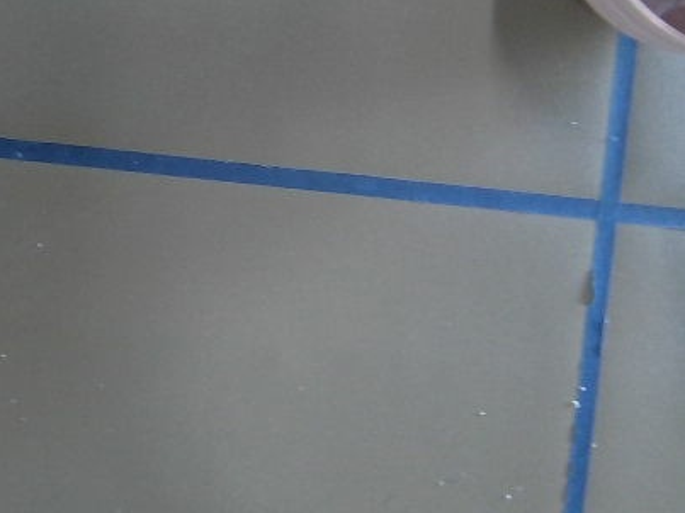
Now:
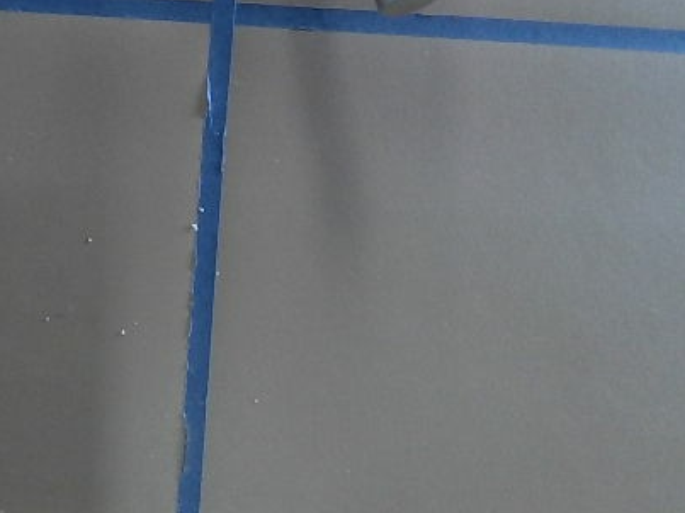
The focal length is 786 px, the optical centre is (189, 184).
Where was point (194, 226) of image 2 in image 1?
[575, 403]
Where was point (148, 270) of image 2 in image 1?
[532, 442]
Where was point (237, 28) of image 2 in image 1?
[620, 225]
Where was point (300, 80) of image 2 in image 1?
[673, 275]
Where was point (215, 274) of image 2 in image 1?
[591, 446]
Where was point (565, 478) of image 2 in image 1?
out of view
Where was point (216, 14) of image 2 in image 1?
[602, 212]
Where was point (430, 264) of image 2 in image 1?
out of view
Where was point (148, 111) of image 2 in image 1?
[538, 297]
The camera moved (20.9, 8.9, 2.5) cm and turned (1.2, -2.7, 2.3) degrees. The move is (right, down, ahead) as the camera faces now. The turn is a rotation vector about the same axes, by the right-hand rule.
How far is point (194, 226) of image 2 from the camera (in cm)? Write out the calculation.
In image 1: (575, 403)
Lens distortion: small
With the camera's turn undone = (575, 403) rotated by (-1.2, 2.7, -2.3) degrees = (634, 410)
Shift in x = 634 − 194 = 440 px
Pixels from centre = 634 − 189 = 445 px
Depth = (focal length × move right − pixels from centre × move ahead) / shift = (786 × 20.9 − 445 × 2.5) / 440 = (16427.4 − 1112.5) / 440 = 15314.9 / 440 = 34.8 cm
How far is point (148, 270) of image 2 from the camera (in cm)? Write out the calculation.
In image 1: (532, 442)
Lens distortion: small
With the camera's turn undone = (532, 442) rotated by (-1.2, 2.7, -2.3) degrees = (591, 451)
Shift in x = 591 − 148 = 443 px
Pixels from centre = 591 − 189 = 402 px
Depth = (focal length × move right − pixels from centre × move ahead) / shift = (786 × 20.9 − 402 × 2.5) / 443 = (16427.4 − 1005) / 443 = 15422.4 / 443 = 34.8 cm
